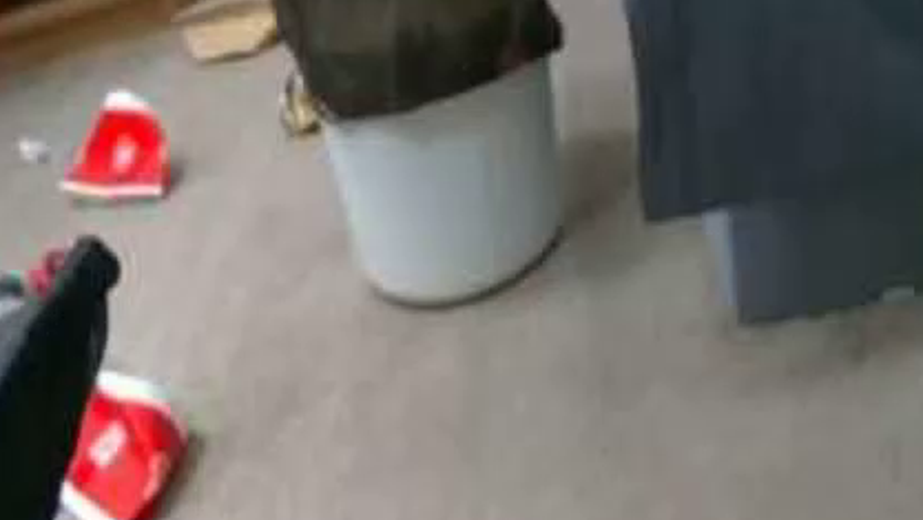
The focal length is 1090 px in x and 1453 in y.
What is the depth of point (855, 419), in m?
0.727
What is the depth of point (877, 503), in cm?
66.4
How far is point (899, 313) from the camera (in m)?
0.804
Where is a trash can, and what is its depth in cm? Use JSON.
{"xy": [419, 21], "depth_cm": 85.6}
